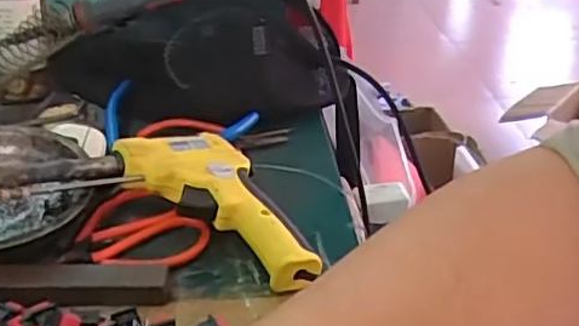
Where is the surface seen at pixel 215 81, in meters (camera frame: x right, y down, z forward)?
(-0.061, -0.066, 0.560)

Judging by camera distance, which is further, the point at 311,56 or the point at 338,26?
the point at 338,26

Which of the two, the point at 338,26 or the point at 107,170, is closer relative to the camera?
the point at 107,170

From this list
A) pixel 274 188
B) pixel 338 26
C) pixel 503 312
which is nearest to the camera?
pixel 503 312

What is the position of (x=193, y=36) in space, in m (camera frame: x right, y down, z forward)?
(-0.080, -0.105, 0.574)

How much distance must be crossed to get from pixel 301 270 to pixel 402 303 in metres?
0.15

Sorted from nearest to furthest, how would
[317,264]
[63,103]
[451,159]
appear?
[317,264]
[63,103]
[451,159]

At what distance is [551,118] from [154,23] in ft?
4.10

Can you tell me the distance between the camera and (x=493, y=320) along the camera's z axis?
0.27 metres

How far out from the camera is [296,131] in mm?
561

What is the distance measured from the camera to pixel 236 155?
1.582ft

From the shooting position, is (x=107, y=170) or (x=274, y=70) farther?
(x=274, y=70)

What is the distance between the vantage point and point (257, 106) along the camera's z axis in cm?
56.4

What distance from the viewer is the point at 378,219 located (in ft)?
1.93

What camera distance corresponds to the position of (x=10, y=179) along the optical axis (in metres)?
0.40

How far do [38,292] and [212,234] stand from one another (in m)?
0.11

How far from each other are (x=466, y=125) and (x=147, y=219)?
1.96 m

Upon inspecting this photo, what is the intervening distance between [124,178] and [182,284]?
0.263ft

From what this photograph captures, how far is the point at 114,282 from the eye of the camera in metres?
0.39

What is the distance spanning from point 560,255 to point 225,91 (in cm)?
33.7

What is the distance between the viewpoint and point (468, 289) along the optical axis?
26.9cm

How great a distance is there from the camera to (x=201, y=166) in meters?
0.46

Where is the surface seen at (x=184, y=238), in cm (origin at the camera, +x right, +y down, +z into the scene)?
(-6.8, 4.9, 44.9)
